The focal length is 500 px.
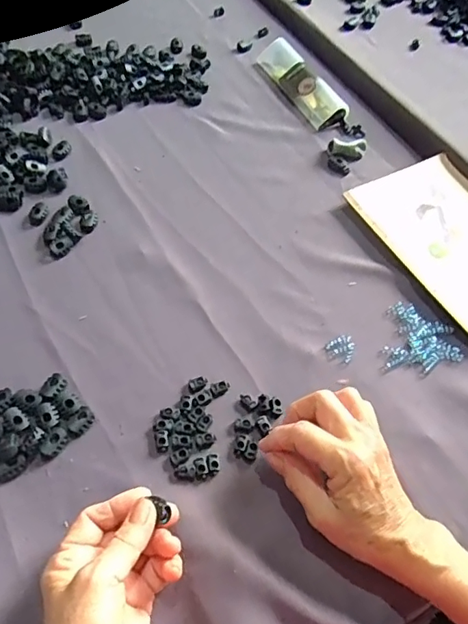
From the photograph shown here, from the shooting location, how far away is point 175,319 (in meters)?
0.45

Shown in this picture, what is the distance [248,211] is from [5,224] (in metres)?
0.25

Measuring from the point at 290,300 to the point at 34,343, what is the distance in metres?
0.23

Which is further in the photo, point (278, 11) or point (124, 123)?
point (278, 11)

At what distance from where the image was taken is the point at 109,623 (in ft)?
0.89

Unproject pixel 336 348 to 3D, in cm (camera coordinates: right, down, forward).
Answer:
(9.1, 3.3, 44.2)

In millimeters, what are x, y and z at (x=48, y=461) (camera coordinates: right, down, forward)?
(-139, 112, 372)

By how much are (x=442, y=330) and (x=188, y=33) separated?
542 mm

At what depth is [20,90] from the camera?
23.05 inches

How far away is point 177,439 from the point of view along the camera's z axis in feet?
1.26

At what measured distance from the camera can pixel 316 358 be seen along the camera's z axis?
43.7cm

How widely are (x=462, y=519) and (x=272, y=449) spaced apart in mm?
153

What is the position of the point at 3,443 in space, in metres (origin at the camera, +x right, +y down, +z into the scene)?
(-0.172, 0.098, 0.371)

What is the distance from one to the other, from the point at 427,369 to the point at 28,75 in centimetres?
55.6

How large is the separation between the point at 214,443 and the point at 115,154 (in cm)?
35.0

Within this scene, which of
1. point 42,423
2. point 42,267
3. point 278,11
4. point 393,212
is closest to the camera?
point 42,423

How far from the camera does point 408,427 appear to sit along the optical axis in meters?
0.40

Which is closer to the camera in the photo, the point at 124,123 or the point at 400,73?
the point at 124,123

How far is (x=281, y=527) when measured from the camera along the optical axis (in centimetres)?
35.5

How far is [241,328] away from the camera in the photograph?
0.45 meters

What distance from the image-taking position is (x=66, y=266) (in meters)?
0.47

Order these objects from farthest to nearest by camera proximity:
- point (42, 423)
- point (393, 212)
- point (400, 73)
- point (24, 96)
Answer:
point (400, 73) > point (24, 96) > point (393, 212) > point (42, 423)
